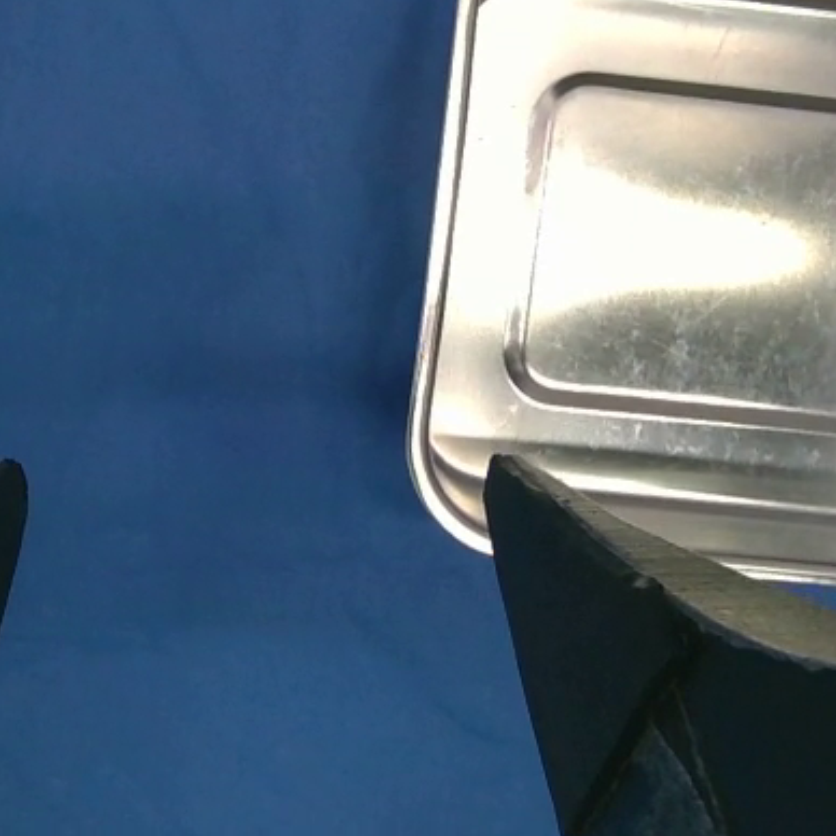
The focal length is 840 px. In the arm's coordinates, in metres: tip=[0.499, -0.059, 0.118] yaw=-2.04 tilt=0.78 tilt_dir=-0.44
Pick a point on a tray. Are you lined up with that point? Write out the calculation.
Tray: pixel (703, 270)
Spot straight below the gripper: (277, 399)
Error right in the picture ≈ 0.122 m
Error up in the picture ≈ 0.037 m
Picture right, in the arm's axes = (cos(yaw), sin(yaw)) = (cos(-2.04), sin(-2.04)) = (-0.452, -0.892)
Picture up, in the arm's axes = (-sin(yaw), cos(yaw)) = (0.892, -0.452)
Move = error right · picture right + error up · picture up = 0.122 · (-0.452, -0.892) + 0.037 · (0.892, -0.452) = (-0.022, -0.126) m
Target = tip + move = (0.499, -0.059) + (-0.022, -0.126) = (0.477, -0.185) m
Distance to move = √((-0.022)² + (-0.126)²) = 0.128 m
Lined up (within 0.02 m)? 0.128 ≥ 0.02, so no
